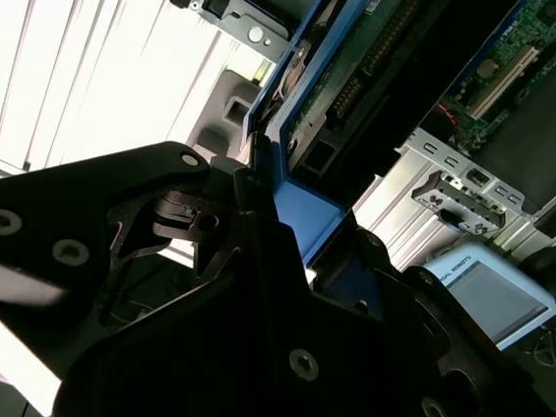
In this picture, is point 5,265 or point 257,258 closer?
point 5,265

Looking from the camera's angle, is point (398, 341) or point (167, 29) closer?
point (398, 341)

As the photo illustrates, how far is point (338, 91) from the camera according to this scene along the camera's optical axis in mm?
127

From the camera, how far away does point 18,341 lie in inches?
2.39

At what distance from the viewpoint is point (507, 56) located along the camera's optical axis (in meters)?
0.41

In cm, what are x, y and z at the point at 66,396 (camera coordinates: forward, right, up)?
(5.3, -2.9, -2.6)

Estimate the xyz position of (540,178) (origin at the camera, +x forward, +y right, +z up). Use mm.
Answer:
(356, 237, 27)

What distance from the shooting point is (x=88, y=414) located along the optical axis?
0.168 ft

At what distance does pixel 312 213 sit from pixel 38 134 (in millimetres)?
456

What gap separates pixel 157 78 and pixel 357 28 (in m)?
0.35

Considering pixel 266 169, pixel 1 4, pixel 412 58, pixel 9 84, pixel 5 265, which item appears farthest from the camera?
pixel 9 84

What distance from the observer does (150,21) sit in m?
0.40

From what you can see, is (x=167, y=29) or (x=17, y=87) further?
(x=17, y=87)

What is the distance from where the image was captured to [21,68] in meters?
0.42

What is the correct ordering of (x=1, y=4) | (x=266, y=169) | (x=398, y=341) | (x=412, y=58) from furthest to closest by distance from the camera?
(x=1, y=4), (x=266, y=169), (x=412, y=58), (x=398, y=341)

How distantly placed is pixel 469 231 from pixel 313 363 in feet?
1.25

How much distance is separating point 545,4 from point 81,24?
1.542 feet

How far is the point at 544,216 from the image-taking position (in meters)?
0.34

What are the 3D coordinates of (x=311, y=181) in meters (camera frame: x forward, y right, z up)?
(0.133, 0.011, 0.009)

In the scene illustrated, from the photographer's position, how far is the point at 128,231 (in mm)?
98

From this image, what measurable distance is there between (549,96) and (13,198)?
0.48m

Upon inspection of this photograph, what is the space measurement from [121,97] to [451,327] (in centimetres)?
43.1

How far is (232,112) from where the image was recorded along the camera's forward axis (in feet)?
1.36
